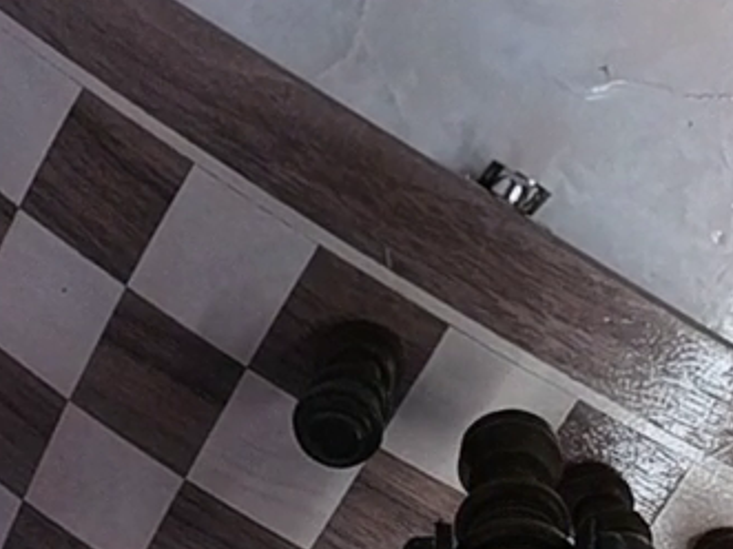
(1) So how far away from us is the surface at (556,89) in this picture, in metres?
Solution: around 0.173 metres
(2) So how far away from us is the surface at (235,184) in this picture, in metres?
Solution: around 0.157 metres
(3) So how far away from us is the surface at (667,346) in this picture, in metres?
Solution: around 0.154 metres
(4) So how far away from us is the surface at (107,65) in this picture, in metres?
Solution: around 0.157 metres
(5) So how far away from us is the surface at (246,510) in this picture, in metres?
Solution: around 0.164 metres
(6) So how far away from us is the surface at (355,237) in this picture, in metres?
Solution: around 0.156 metres
